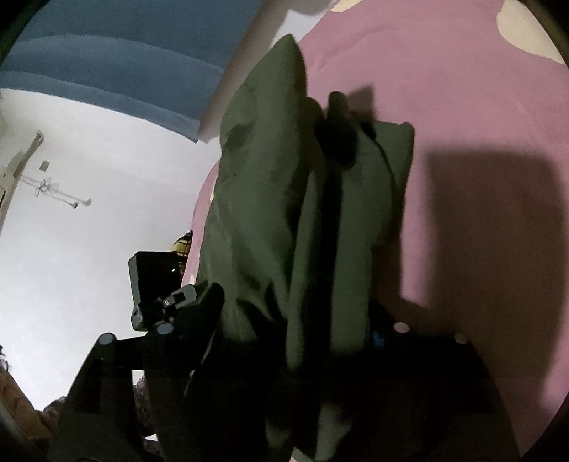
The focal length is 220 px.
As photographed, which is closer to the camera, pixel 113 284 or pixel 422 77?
pixel 422 77

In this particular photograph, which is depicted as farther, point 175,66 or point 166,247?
point 166,247

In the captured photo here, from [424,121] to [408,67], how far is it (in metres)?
0.07

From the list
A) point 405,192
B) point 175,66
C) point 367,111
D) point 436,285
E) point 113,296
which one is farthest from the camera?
point 113,296

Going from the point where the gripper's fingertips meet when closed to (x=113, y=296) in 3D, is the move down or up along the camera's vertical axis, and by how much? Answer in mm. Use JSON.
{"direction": "down", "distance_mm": 377}

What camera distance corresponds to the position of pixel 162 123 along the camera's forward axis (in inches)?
28.23

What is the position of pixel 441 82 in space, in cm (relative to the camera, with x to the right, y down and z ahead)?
(11.7, -11.2, 10.6)

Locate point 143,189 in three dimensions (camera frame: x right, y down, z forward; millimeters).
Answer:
(-954, -275, 1231)

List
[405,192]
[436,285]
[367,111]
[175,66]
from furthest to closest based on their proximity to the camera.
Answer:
[175,66] → [367,111] → [405,192] → [436,285]

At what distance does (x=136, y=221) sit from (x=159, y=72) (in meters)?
1.02

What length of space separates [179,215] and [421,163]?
148.2 cm

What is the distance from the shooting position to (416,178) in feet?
0.40

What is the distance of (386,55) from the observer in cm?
15.2

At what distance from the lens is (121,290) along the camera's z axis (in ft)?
3.51

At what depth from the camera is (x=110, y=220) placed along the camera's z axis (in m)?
1.08

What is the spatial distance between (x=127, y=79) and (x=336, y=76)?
2.331ft

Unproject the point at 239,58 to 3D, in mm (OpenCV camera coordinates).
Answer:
(-147, -541, 526)

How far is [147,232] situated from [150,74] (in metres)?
1.03

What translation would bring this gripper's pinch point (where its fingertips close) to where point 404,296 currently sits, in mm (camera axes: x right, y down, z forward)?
(70, 3, -15)

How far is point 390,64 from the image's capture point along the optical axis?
14.8 cm

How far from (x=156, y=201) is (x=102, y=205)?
39.9 cm

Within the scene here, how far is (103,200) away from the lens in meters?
1.06

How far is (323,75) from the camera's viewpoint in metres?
0.24

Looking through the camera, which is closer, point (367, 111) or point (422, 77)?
point (422, 77)

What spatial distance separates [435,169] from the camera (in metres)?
0.11

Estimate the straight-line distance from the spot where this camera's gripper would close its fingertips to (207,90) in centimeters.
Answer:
68.8

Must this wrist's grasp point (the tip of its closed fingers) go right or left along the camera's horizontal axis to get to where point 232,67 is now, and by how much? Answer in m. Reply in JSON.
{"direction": "left", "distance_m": 0.175}
